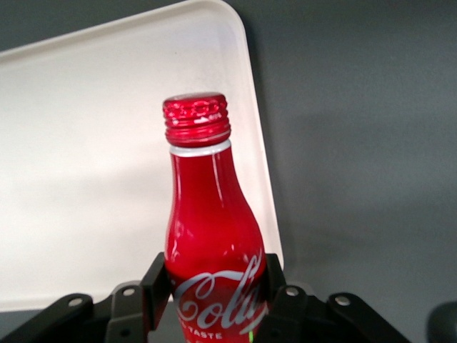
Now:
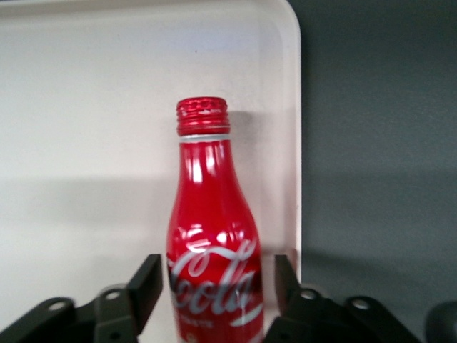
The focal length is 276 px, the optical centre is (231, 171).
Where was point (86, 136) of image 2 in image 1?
[110, 127]
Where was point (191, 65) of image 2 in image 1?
[174, 63]
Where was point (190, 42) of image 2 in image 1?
[170, 47]
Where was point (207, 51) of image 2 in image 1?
[183, 51]
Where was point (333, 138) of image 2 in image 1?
[282, 100]
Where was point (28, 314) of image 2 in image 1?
on the gripper
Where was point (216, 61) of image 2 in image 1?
[190, 57]
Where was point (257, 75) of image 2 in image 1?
[221, 63]
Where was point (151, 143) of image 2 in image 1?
[156, 125]
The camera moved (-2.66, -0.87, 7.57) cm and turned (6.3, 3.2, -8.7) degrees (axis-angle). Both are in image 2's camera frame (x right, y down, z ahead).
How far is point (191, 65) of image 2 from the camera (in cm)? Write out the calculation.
Match in image 1: (174, 63)
Lens distortion: small
Without the rotation = (174, 63) rotated by (-6.3, -3.2, 8.7) degrees = (175, 87)
Disparity in y = 87 - 65 = 22 px
Pixels from centre = 87 - 171 = -84 px
Depth = (focal length · move down - pixels from centre · move ahead) / disparity = (276 · (-0.87) - (-84) · 7.57) / 22 = (-240.12 - (-635.88)) / 22 = 395.76 / 22 = 18.0 cm
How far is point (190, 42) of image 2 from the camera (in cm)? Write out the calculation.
Match in image 1: (170, 47)
Lens distortion: small
Without the rotation = (170, 47) rotated by (-6.3, -3.2, 8.7) degrees = (173, 72)
Disparity in y = 72 - 42 = 30 px
Pixels from centre = 72 - 171 = -99 px
Depth = (focal length · move down - pixels from centre · move ahead) / disparity = (276 · (-0.87) - (-99) · 7.57) / 30 = (-240.12 - (-749.43)) / 30 = 509.31 / 30 = 17.0 cm
